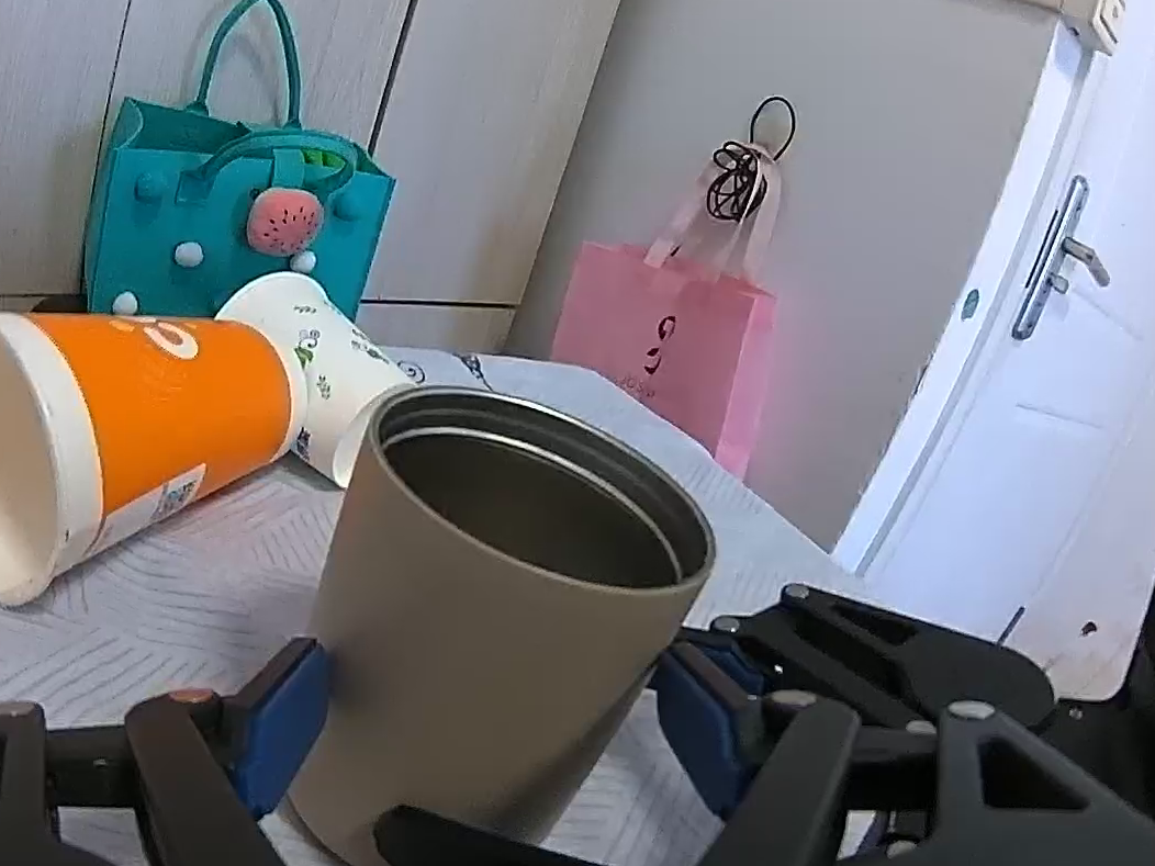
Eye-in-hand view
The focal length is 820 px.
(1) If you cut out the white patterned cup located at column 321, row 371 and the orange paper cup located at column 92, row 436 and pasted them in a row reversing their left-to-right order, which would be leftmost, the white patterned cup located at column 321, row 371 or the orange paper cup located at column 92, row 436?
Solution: the white patterned cup
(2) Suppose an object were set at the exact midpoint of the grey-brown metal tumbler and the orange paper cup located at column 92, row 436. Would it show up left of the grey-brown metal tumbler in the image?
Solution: yes
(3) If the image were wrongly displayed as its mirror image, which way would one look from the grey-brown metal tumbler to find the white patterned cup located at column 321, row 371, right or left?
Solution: right
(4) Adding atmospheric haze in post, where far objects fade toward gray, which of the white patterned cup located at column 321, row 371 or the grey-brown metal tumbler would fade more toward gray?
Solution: the white patterned cup
